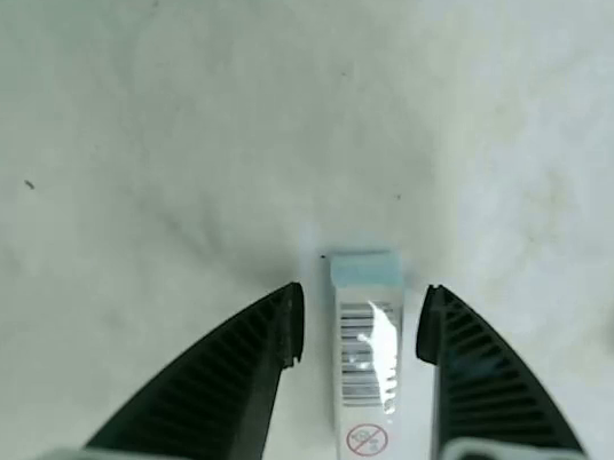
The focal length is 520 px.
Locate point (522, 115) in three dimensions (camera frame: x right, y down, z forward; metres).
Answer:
(0.053, -0.028, 0.125)

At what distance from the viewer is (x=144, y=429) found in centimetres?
8.5

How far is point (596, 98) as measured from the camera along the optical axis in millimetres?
125

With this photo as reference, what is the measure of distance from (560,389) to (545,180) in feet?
0.232

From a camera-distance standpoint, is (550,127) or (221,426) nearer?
(221,426)

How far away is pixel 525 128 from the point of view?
126 millimetres

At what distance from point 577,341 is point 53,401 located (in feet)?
0.499

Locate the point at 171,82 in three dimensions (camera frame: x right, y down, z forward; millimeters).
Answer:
(-30, -33, 119)

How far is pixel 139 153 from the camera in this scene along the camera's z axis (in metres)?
0.124

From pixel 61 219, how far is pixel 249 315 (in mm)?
53

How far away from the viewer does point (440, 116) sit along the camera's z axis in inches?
4.89

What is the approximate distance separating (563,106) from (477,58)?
0.026m

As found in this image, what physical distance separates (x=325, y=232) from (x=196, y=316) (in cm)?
4.2

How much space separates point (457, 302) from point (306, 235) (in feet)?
0.137

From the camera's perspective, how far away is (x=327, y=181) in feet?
0.423

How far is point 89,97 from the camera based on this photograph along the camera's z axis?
120mm

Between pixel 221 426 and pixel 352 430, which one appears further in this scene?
pixel 352 430

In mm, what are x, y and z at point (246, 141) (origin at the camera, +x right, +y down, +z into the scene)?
(-14, -21, 124)

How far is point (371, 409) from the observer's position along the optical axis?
5.65 inches

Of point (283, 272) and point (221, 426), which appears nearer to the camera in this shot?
point (221, 426)

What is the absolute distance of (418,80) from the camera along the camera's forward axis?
0.121m
